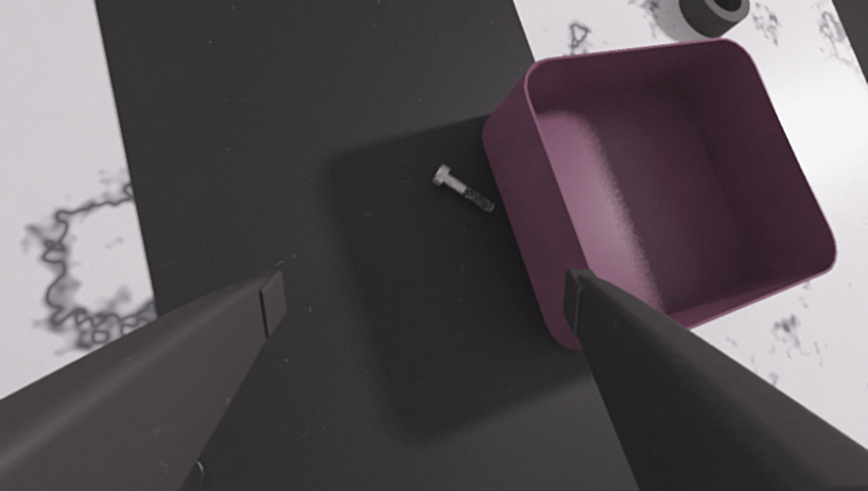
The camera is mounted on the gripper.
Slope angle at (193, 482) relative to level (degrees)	0
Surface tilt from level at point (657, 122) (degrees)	0
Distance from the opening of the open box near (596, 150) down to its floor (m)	0.052
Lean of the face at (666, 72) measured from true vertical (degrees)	0
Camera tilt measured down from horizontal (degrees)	68
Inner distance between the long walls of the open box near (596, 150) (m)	0.146
